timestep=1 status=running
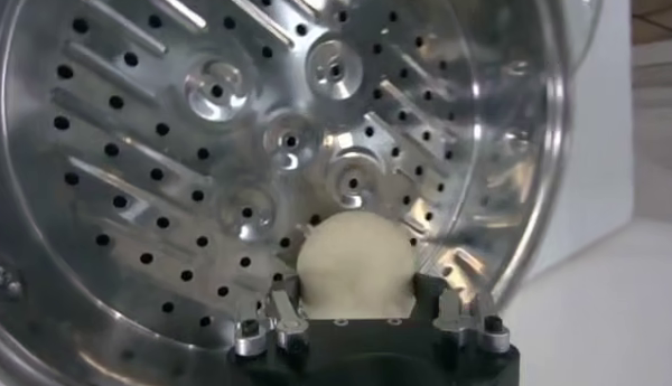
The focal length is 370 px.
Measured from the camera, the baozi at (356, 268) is 0.23 m away.
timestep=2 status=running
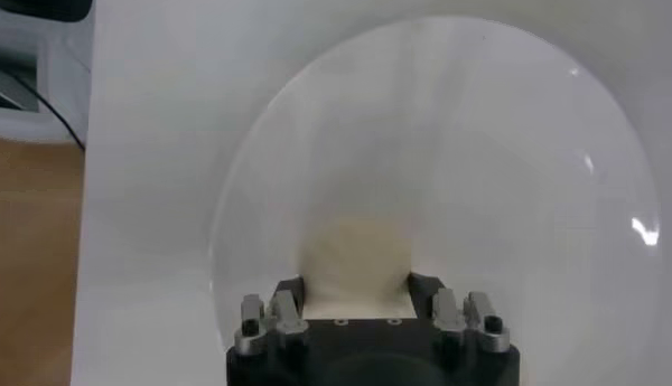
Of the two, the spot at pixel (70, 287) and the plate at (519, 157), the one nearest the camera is the plate at (519, 157).
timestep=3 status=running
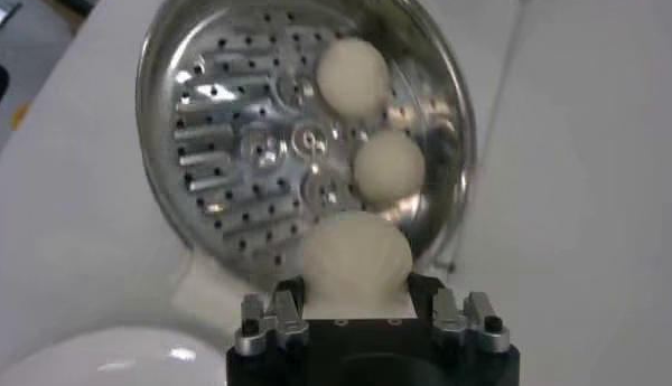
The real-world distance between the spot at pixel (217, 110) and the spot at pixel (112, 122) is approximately 0.18 m.
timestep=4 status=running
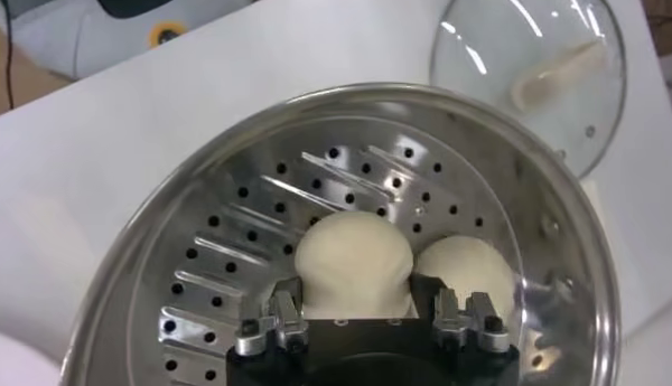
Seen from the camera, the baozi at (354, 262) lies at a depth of 0.22 m.
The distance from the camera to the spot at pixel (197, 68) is 0.36 m.
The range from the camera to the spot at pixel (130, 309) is 0.20 m.
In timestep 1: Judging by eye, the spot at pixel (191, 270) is 0.22 m from the camera.
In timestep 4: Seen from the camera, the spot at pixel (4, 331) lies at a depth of 0.33 m.
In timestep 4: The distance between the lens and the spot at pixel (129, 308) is 0.20 m.
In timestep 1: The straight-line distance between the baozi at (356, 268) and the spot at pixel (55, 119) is 0.18 m.
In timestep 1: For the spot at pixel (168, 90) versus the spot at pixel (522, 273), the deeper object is the spot at pixel (522, 273).
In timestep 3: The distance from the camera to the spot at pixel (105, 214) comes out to 0.42 m.
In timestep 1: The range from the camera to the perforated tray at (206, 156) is 0.21 m.
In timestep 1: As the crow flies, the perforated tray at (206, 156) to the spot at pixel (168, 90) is 0.04 m.
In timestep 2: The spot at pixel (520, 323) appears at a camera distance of 0.27 m.
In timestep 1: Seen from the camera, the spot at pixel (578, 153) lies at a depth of 0.53 m.
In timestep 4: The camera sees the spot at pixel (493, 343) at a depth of 0.15 m.
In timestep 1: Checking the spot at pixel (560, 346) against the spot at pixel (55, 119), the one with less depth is the spot at pixel (55, 119).
